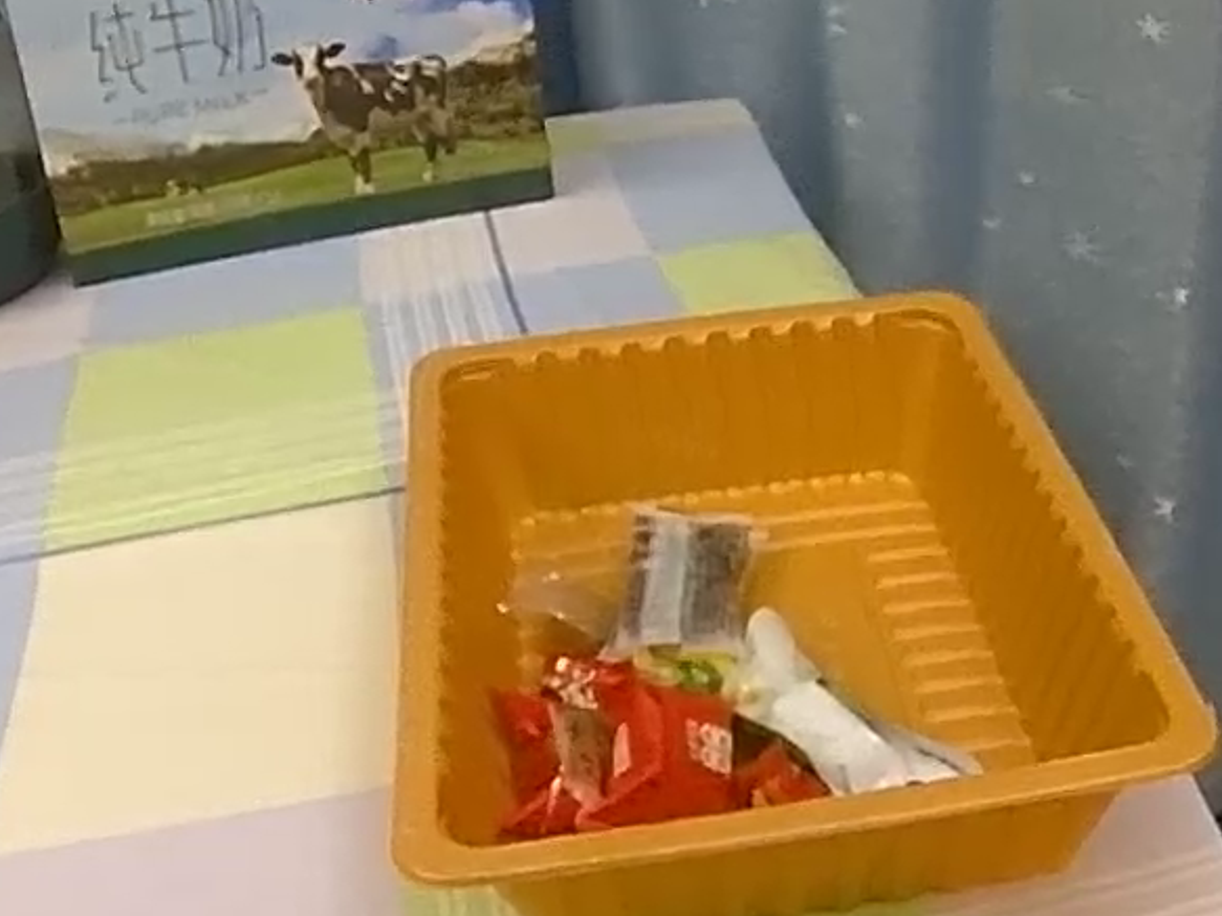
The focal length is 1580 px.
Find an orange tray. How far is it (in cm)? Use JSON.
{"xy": [946, 566], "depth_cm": 56.4}
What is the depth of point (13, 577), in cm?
61.5
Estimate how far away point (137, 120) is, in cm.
78.0
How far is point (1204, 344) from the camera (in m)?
1.04
